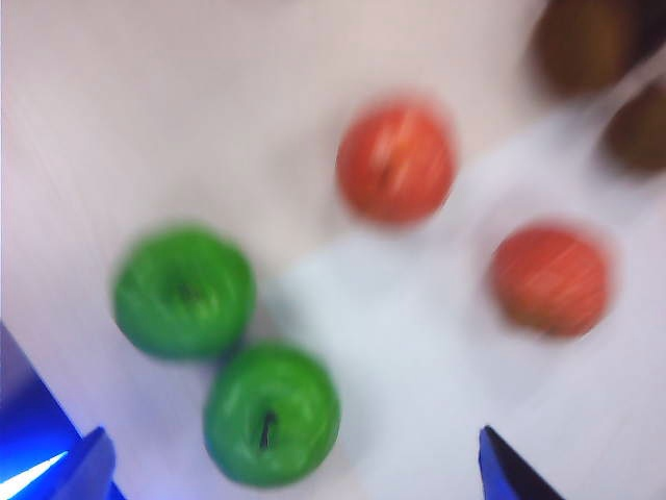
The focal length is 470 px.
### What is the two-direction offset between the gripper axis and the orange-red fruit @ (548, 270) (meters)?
To line the gripper up with the orange-red fruit @ (548, 270) in its own frame, it should move 0.130 m right and 0.077 m down.

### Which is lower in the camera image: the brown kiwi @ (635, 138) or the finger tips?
The finger tips are lower in the camera image.

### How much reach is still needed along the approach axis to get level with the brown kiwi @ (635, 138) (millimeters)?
Still 262 mm.

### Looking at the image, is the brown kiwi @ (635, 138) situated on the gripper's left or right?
Right.

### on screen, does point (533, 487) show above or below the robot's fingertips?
Point (533, 487) appears below the robot's fingertips in the camera image.

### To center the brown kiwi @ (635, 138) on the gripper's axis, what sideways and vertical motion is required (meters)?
The alignment correction needed for the brown kiwi @ (635, 138) in gripper coordinates is 0.208 m right and 0.025 m down.

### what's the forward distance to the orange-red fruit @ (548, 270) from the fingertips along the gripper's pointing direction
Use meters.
Looks like 0.175 m.

